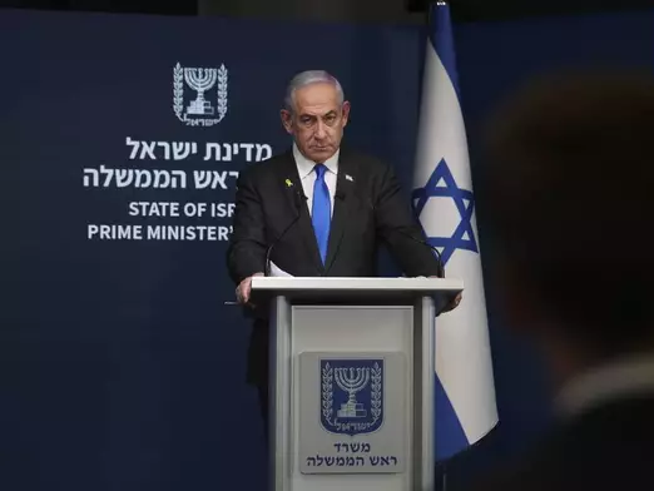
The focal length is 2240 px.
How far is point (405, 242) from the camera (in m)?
7.605
